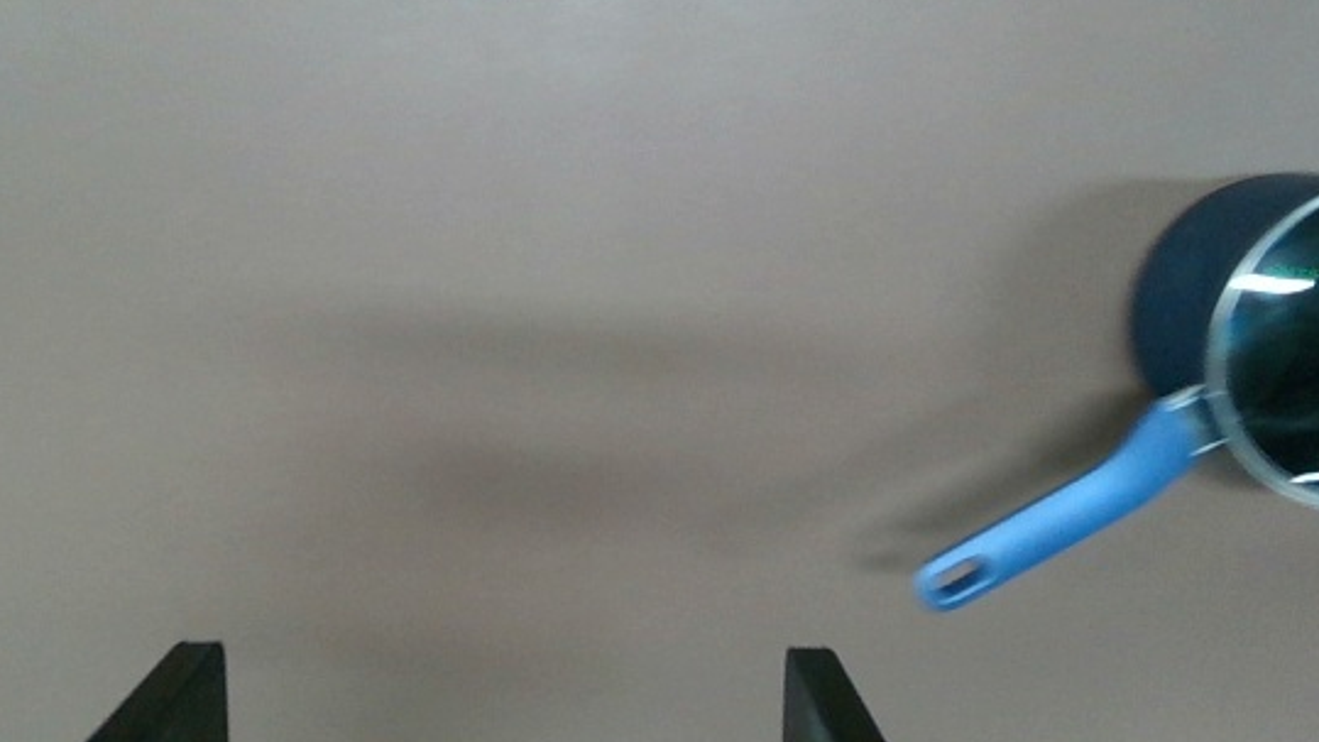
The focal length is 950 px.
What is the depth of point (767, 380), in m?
0.562
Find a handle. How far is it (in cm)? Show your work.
Pixel: (1166, 442)
Opposite edges: (932, 606), (1205, 414)
Size in the image = sqrt((1205 - 932)^2 + (606 - 414)^2) = 334 px
Actual size ≈ 16.8 cm
Depth = focal length * actual size / size in the image = 950 * 16.8 / 334 = 47.8 cm
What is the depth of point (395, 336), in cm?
56.1
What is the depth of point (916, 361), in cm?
55.6
